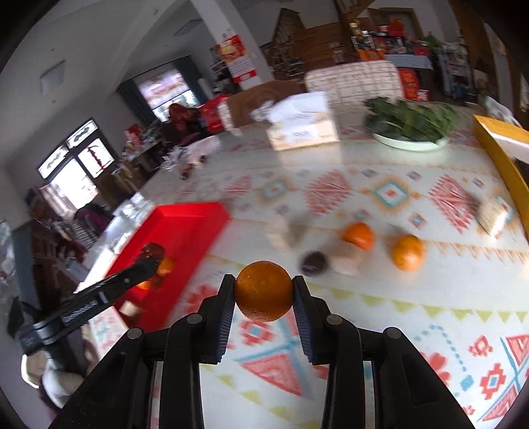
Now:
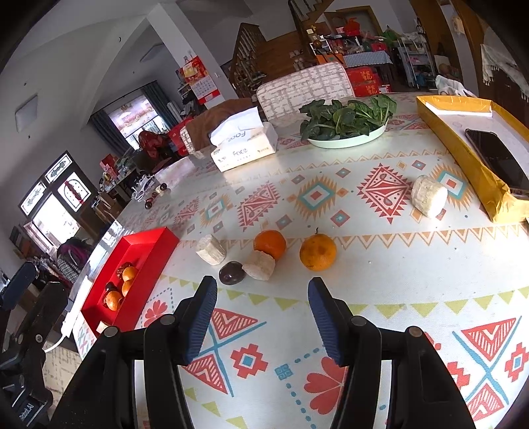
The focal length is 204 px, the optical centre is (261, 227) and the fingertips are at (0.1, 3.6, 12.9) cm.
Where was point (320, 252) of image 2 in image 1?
[414, 253]
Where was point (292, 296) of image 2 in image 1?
[378, 294]
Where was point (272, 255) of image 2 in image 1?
[365, 250]
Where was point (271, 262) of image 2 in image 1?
[363, 256]
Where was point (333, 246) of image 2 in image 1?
[422, 248]
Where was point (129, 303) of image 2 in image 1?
[168, 284]
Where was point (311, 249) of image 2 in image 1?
[405, 248]
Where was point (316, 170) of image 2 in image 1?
[385, 167]
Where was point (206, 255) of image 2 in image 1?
[277, 240]
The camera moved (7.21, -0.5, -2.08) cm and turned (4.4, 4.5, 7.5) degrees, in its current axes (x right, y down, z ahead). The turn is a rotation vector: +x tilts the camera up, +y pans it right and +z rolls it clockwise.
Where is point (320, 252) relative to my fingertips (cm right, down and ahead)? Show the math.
In image 1: (414, 253)
Lens distortion: too large to triangulate
Depth ≈ 16.5 cm
Right of the camera = (x − centre x) × depth / focal length = (320 − 261) × 16.5 / 204 = 4.8 cm
Down from the camera = (y − centre y) × depth / focal length = (252 − 227) × 16.5 / 204 = 2.0 cm
From the fingertips = (right, down, depth) − fingertips = (4.8, 2.0, 16.5) − (0.1, 3.6, 12.9) = (4.7, -1.6, 3.6) cm
If I closed now, would that point be between the fingertips? no
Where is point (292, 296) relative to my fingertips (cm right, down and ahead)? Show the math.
In image 1: (378, 294)
Lens distortion: too large to triangulate
Depth ≈ 17.8 cm
Right of the camera ≈ 2.9 cm
Down from the camera ≈ 6.3 cm
From the fingertips = (right, down, depth) − fingertips = (2.9, 6.3, 17.8) − (0.1, 3.6, 12.9) = (2.8, 2.7, 4.9) cm
If I closed now, would that point be between the fingertips? no
